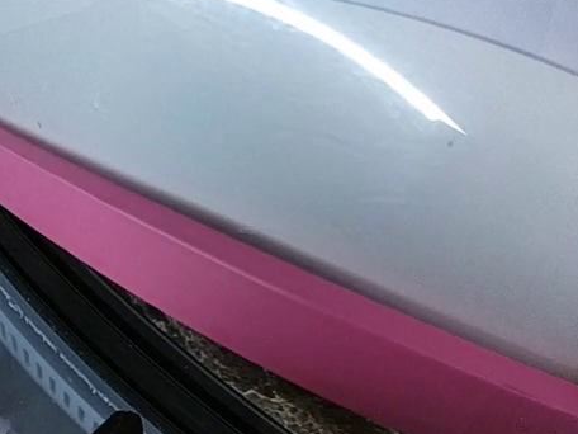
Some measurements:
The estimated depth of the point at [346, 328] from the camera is 79 mm.
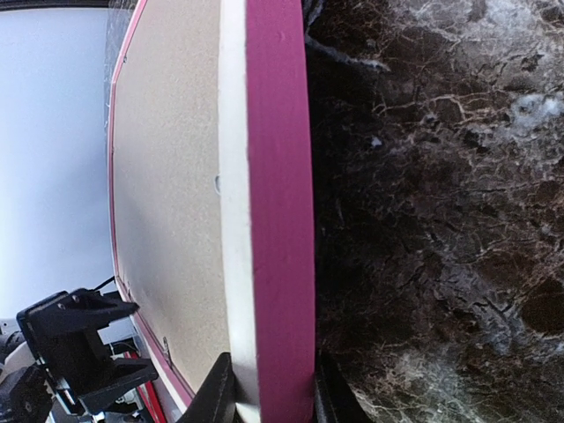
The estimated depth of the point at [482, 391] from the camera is 74 mm.
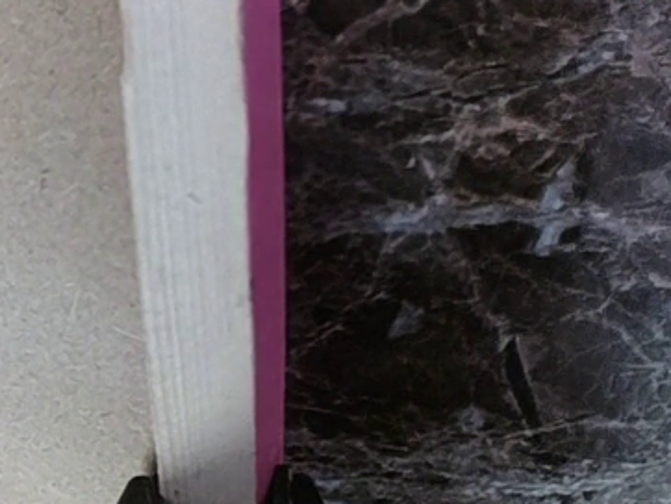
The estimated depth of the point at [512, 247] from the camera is 87 mm.
